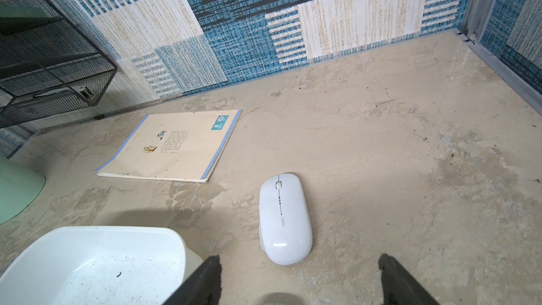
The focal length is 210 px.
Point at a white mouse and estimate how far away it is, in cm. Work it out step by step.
Position in the image: (285, 228)
Endpoints: (277, 175), (289, 264)
Apparent size = √((289 - 277)² + (264 - 175)²) = 90 px
Actual size ≈ 10.7 cm
Depth = focal length · actual size / apparent size = 210 · 10.7 / 90 = 25.0 cm
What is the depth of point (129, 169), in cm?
41.6
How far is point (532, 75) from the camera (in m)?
0.364
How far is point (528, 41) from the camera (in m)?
0.359
